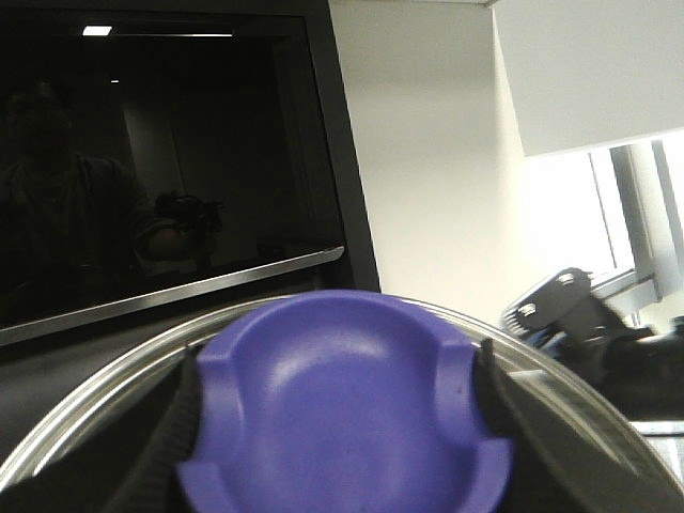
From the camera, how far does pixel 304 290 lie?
60.1 centimetres

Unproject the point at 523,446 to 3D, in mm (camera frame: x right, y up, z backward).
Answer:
(31, -36, -91)

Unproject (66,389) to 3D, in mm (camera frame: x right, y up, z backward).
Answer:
(-232, -130, -447)

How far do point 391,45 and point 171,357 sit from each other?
26.44 inches

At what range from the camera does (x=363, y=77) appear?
0.678 metres

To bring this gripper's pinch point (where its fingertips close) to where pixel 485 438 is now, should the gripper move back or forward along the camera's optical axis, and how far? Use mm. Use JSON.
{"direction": "back", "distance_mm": 20}

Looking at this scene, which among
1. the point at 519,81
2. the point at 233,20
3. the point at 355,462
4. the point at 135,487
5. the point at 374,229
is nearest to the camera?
the point at 135,487

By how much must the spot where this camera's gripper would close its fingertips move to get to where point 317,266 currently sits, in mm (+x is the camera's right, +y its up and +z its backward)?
(-28, -3, -490)

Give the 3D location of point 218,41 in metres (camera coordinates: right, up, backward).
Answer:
(-0.126, 0.197, -0.539)

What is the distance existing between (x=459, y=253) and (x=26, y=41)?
55.8cm

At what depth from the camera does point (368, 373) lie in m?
0.112

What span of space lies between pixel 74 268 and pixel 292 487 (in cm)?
43.0

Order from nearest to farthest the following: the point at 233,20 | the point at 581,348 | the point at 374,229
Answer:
the point at 581,348 < the point at 233,20 < the point at 374,229

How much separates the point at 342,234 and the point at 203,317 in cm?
38.3

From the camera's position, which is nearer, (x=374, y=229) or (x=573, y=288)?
(x=573, y=288)

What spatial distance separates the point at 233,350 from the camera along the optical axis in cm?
10.9

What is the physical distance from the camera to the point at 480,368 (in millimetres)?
109

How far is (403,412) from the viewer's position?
0.346 ft

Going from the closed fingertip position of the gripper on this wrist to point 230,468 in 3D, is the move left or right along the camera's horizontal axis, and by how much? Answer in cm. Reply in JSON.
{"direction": "left", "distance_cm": 1.9}

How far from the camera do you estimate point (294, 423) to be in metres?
0.103

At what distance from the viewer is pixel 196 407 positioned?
99 millimetres

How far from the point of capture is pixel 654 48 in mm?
1304

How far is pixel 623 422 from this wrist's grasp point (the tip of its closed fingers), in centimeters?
11.0

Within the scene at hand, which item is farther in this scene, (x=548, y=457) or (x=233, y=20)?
(x=233, y=20)

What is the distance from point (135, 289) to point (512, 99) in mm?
622

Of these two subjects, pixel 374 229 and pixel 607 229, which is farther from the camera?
pixel 607 229
